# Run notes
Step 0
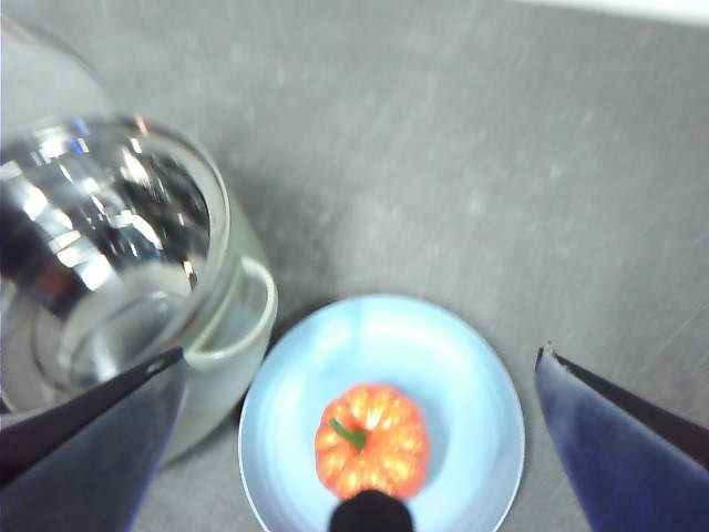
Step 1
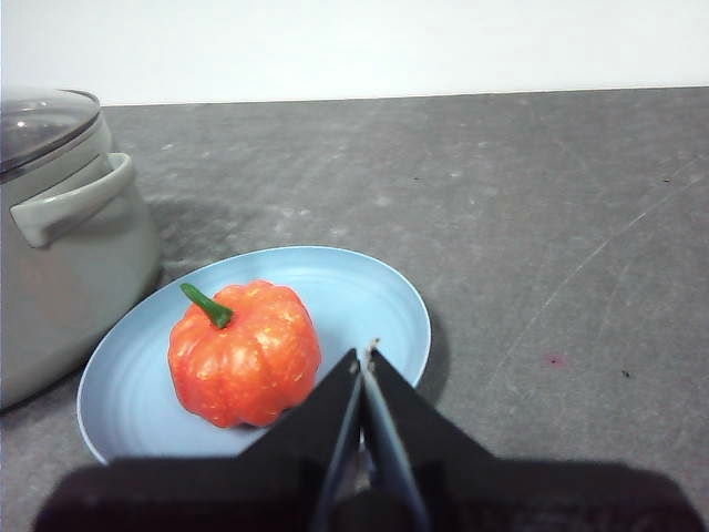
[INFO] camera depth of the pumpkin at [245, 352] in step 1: 24.3 cm
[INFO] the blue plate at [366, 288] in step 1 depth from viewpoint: 34.8 cm
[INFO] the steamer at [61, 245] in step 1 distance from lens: 27.7 cm
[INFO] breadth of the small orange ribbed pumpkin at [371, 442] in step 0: 7.2 cm
